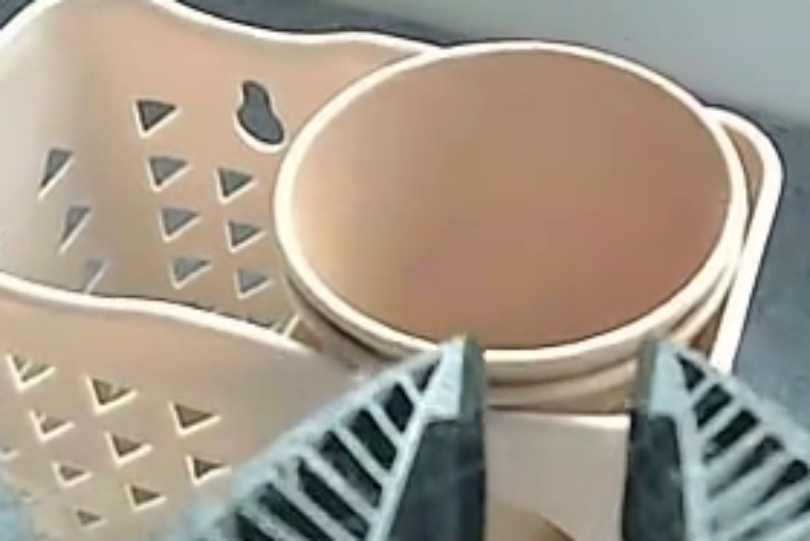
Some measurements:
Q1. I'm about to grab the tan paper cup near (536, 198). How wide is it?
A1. Around 7.4 cm

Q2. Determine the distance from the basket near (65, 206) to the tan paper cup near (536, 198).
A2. Around 10.2 cm

